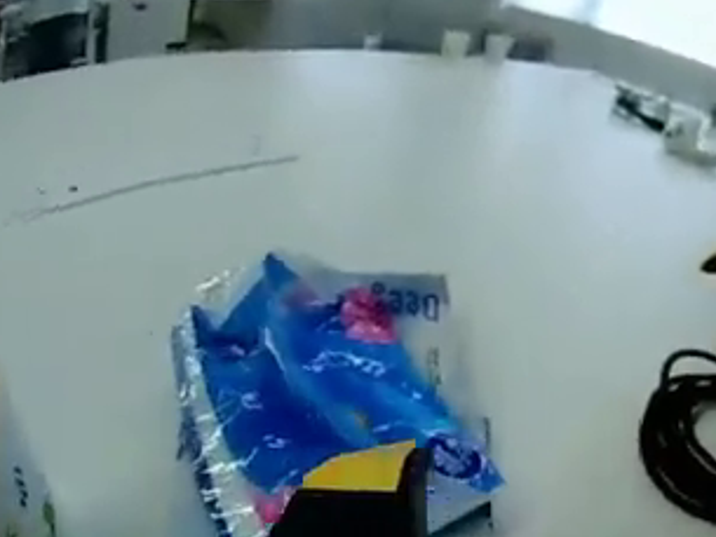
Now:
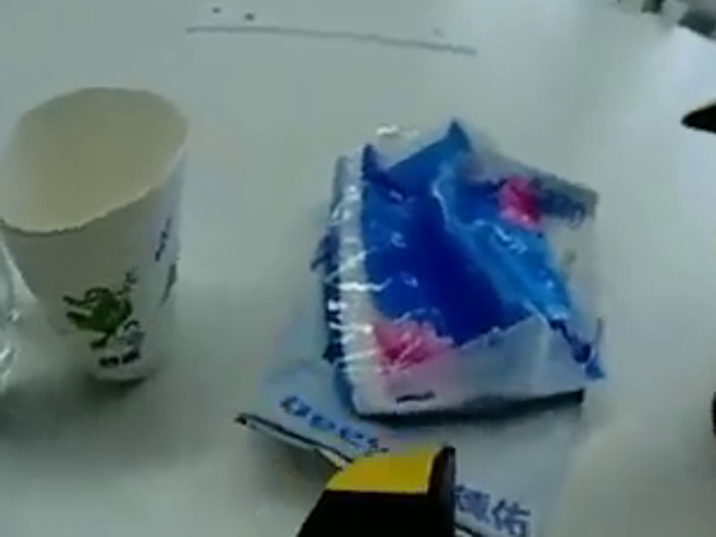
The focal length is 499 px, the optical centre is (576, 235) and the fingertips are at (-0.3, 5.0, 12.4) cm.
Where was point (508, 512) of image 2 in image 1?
out of view
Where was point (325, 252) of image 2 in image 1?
[185, 436]
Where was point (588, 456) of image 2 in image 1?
out of view
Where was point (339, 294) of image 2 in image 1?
[210, 480]
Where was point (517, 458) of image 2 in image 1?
out of view
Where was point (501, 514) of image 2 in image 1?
out of view
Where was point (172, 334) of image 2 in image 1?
out of view
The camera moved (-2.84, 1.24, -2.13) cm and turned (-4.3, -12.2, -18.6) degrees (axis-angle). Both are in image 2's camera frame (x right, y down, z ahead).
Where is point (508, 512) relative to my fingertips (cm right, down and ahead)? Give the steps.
In image 1: out of view, so can't triangulate
Depth ≈ 14.8 cm
Right of the camera ≈ -2.3 cm
Down from the camera ≈ 9.3 cm
Offset = (right, down, depth) - fingertips = (-2.3, 9.3, 14.8) - (-0.3, 5.0, 12.4) = (-2.0, 4.3, 2.4) cm
Would the fingertips close on that exact spot? no
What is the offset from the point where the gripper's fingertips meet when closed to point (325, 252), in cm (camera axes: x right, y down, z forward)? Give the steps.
In image 1: (185, 436)
Lens distortion: too large to triangulate
Depth ≈ 19.1 cm
Right of the camera ≈ -10.6 cm
Down from the camera ≈ 0.7 cm
Offset = (right, down, depth) - fingertips = (-10.6, 0.7, 19.1) - (-0.3, 5.0, 12.4) = (-10.3, -4.3, 6.7) cm
Would the fingertips close on that exact spot? no
